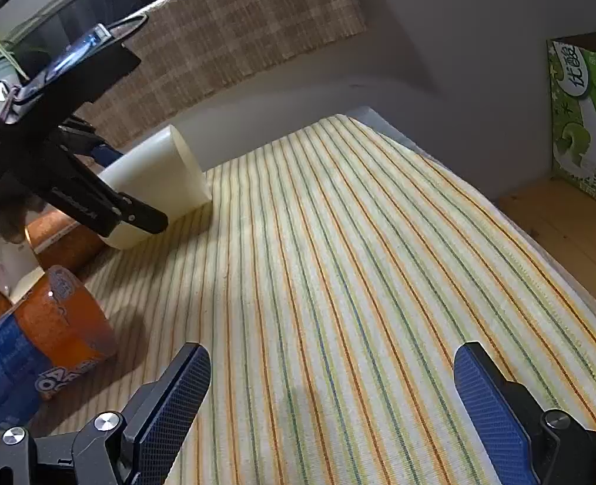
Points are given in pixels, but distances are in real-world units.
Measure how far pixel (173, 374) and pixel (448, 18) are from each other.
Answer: 18.3 inches
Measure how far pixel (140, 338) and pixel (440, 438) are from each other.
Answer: 6.8 inches
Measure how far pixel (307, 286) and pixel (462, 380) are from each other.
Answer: 3.8 inches
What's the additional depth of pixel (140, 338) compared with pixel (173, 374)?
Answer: 4.1 inches
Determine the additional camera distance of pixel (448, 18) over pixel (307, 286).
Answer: 7.0 inches
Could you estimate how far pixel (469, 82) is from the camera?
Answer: 16.2 inches
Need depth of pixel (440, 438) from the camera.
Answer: 3.9 inches
